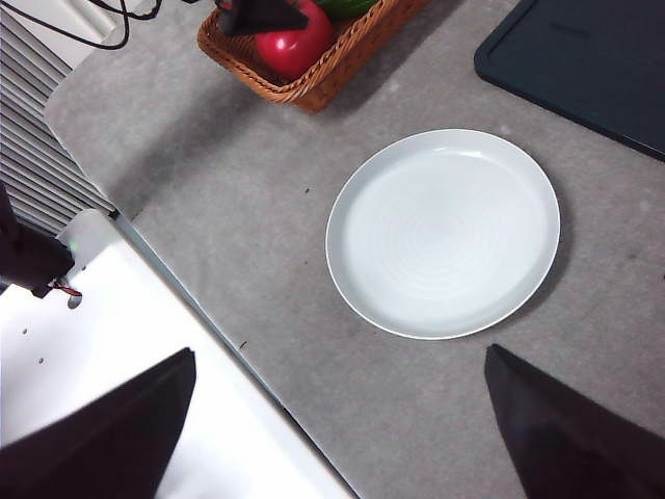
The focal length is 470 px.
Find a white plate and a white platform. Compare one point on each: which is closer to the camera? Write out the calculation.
White plate: pixel (444, 232), depth ≈ 38.9 cm
White platform: pixel (88, 348), depth ≈ 48.3 cm
Comparison: 38.9 < 48.3
Closer: white plate
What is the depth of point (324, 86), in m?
0.470
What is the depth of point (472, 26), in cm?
46.9
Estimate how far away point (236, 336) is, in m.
0.426
